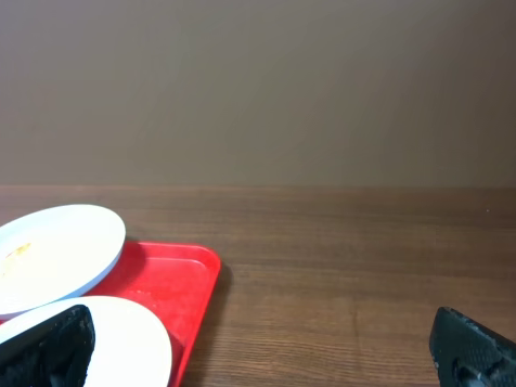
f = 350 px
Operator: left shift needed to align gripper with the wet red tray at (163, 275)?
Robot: Yes.
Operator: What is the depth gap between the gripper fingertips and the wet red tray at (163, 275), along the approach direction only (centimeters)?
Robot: 25.4 centimeters.
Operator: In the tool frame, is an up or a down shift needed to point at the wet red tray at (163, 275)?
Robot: Down.
